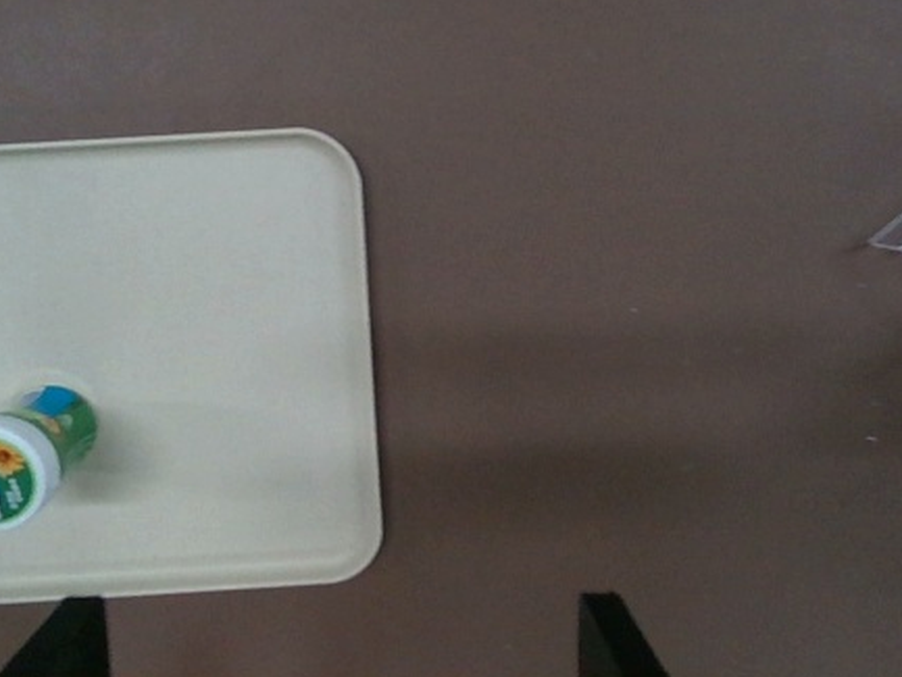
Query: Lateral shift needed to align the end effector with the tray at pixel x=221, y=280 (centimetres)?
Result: left by 9.2
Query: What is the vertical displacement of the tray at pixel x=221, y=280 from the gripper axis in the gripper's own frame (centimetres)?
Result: up by 3.9
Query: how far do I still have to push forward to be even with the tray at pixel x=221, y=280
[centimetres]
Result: 31.0
